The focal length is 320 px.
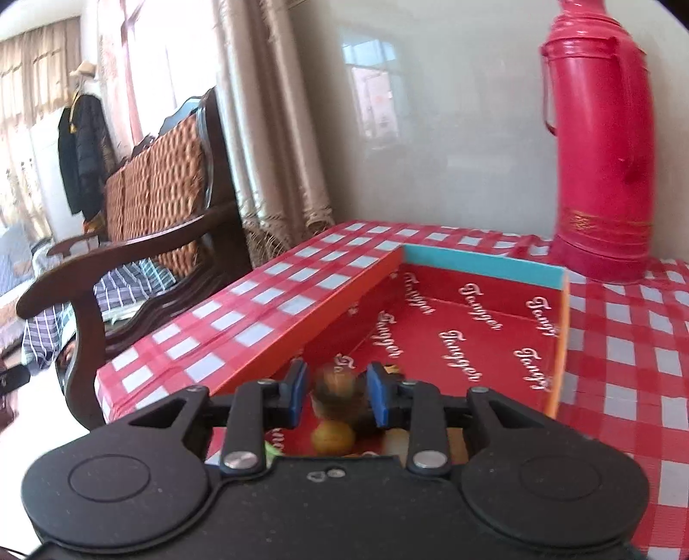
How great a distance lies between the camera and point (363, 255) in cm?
46.0

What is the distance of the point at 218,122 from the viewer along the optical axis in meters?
0.665

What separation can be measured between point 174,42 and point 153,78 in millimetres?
275

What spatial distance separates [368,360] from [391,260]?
0.330ft

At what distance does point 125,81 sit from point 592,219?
2.066 metres

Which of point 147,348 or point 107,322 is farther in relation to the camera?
point 107,322

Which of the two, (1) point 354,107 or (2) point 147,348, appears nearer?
(2) point 147,348

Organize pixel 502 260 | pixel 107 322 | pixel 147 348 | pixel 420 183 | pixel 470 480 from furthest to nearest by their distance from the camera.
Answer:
pixel 107 322 → pixel 420 183 → pixel 147 348 → pixel 502 260 → pixel 470 480

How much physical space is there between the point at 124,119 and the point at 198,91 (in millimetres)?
765

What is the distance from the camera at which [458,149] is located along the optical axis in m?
0.473

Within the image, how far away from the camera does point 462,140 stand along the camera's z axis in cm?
46.1

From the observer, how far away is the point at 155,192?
947mm

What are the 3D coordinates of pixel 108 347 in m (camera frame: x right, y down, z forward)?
(-0.499, 0.120, 0.566)

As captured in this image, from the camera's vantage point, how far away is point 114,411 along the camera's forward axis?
23.9cm

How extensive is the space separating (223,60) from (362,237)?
48.0cm

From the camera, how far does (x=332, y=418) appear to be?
0.173 metres

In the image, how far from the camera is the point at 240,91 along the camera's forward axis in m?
0.517

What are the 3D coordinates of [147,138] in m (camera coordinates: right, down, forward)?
(-0.808, -0.659, 1.083)

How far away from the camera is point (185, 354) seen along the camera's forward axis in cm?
30.8

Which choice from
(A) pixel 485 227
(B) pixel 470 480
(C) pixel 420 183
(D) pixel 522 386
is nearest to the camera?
(B) pixel 470 480

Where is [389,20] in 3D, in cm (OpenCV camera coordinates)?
(9.5, -49.0, 41.7)

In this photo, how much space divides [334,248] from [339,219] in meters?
0.218

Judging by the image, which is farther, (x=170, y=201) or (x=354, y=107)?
(x=170, y=201)
